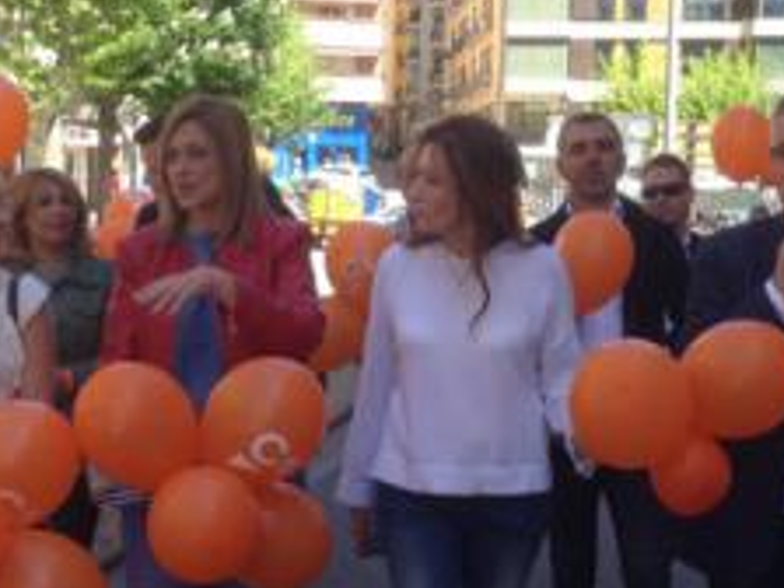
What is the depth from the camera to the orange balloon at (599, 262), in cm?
418.4
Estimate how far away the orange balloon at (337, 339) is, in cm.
486.5
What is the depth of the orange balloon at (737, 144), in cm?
628.9
